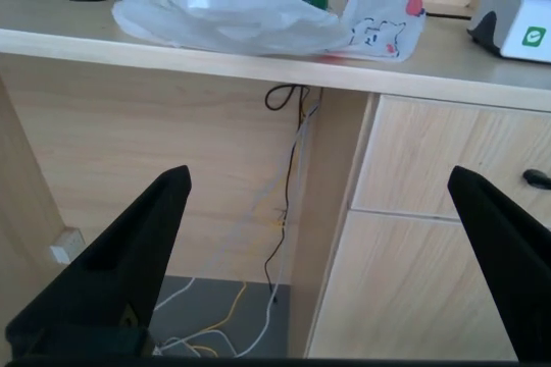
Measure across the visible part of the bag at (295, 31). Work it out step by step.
Real size ≈ 26.1 cm
Endpoints: (123, 31), (421, 31)
Size in the image = 421 - 123 = 298 px
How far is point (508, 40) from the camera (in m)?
0.33
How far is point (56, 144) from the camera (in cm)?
86.4
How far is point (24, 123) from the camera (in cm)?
82.8
